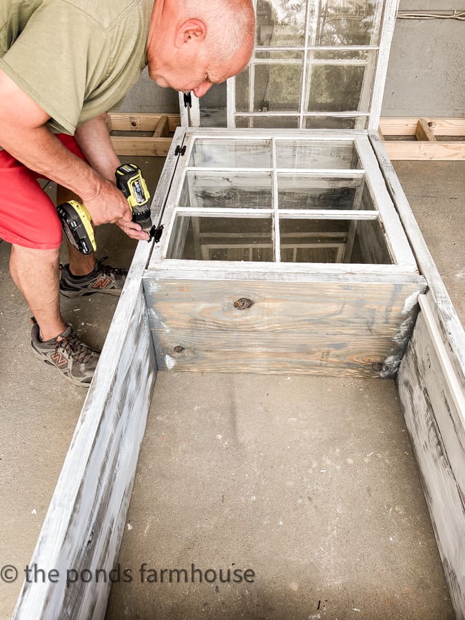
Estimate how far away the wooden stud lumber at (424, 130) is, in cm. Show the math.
Edges: (424, 118), (424, 141)
Actual span ≈ 14.7 cm
Apparent span = 141 - 118 = 23 px
Focal length ≈ 440 px
Depth = focal length × actual span / apparent span = 440 × 14.7 / 23 = 281.2 cm
